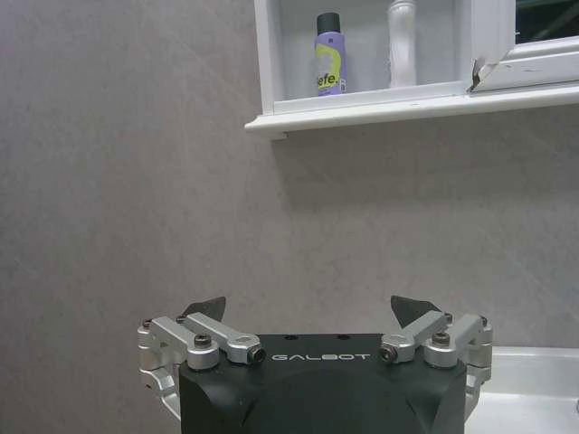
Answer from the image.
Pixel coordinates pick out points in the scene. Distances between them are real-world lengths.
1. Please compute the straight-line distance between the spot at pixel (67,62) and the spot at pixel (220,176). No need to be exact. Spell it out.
Thirty-seven centimetres.
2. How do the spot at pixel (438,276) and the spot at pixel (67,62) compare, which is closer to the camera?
The spot at pixel (438,276).
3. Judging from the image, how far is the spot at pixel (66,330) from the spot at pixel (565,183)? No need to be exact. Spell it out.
Ninety-five centimetres.
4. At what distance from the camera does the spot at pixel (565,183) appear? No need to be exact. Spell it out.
Fifty-two centimetres.
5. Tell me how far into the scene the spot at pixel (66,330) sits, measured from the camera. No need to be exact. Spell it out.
Seventy-five centimetres.
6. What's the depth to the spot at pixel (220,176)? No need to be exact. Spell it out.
Sixty-three centimetres.
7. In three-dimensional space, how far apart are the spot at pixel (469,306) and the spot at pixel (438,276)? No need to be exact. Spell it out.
Seven centimetres.
